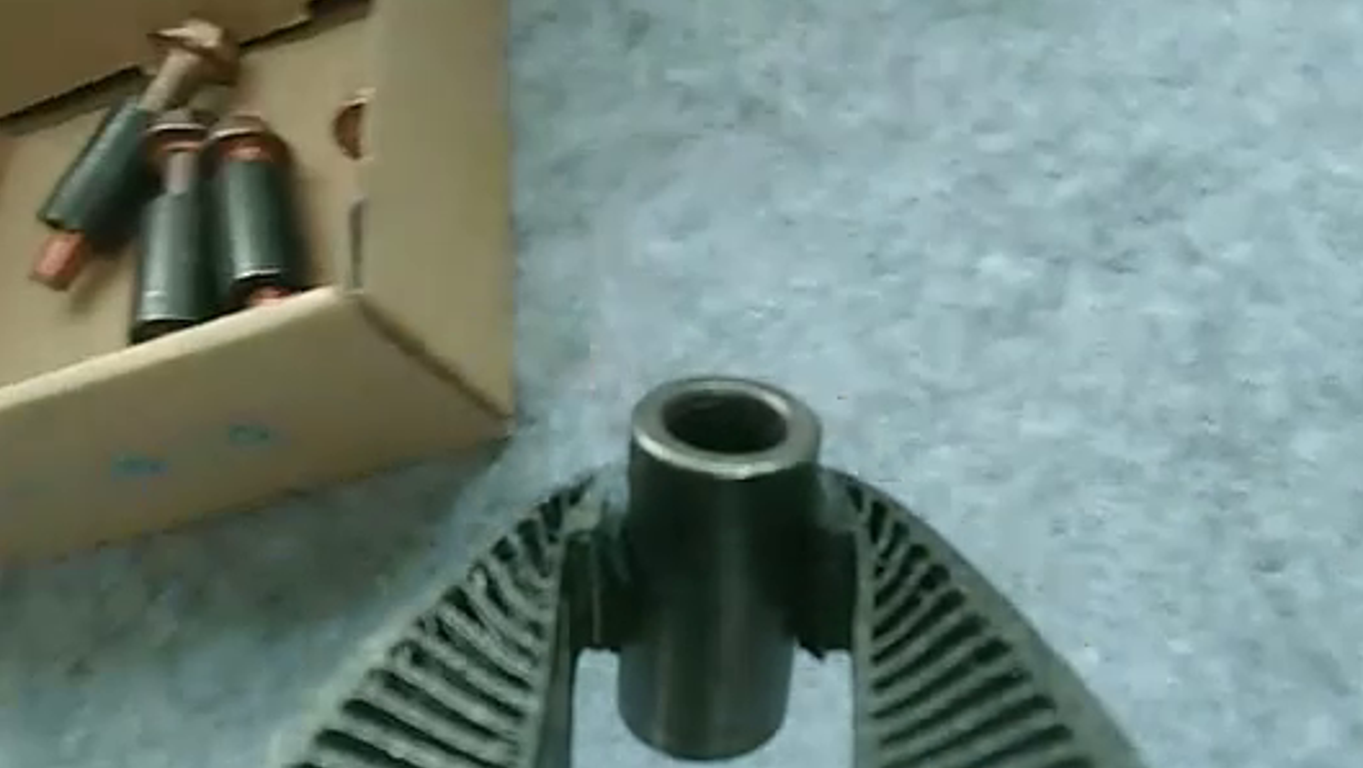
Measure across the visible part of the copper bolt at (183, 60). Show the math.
Actual span ≈ 1.6 cm
Edge pixels: (171, 29), (195, 92)
Span in pixels = √((195 − 171)² + (92 − 29)²) = 67 px
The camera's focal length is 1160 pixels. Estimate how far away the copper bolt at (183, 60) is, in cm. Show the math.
Depth = focal length × actual span ÷ span in pixels = 1160 × 1.6 ÷ 67 = 27.7 cm
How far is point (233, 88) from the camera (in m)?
0.29
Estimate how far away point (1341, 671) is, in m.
0.15
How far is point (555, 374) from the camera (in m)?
0.22
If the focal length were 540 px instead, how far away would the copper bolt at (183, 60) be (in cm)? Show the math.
Depth = focal length × actual span ÷ span in pixels = 540 × 1.6 ÷ 67 = 12.9 cm
